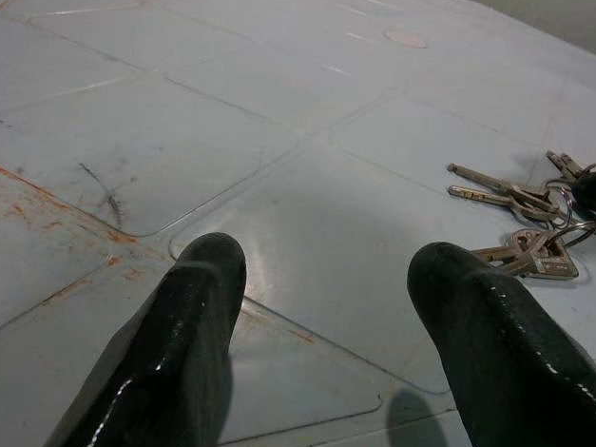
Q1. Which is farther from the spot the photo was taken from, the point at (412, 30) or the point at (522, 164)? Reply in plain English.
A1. The farther one is the point at (412, 30).

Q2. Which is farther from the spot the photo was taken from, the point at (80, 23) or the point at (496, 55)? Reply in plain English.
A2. The farther one is the point at (496, 55).

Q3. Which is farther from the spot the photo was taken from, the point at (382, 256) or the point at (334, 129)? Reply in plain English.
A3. The farther one is the point at (334, 129).

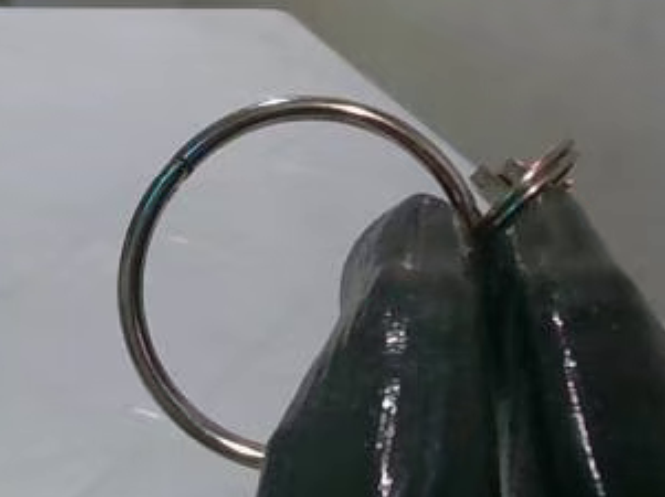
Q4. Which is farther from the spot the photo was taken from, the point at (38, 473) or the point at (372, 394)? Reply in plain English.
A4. The farther one is the point at (38, 473).

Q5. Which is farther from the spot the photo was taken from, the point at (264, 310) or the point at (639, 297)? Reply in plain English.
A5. The farther one is the point at (264, 310).

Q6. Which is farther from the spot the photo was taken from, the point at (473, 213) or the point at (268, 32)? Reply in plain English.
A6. The farther one is the point at (268, 32).

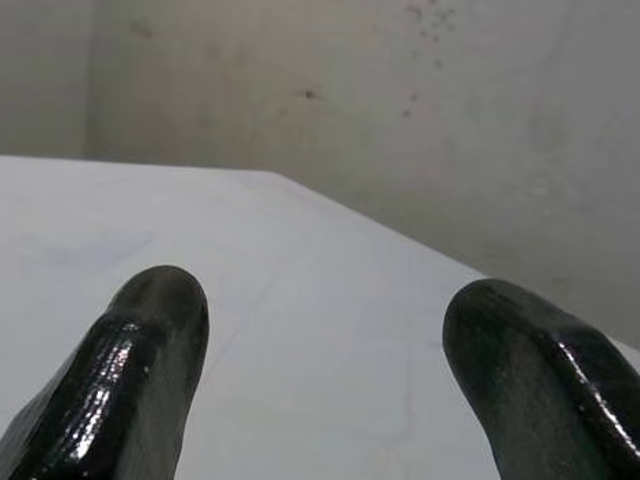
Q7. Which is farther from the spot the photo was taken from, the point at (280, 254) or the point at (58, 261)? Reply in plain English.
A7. The farther one is the point at (280, 254).

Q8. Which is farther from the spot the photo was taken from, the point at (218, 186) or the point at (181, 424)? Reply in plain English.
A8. The farther one is the point at (218, 186).

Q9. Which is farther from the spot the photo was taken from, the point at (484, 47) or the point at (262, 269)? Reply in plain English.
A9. The farther one is the point at (484, 47).

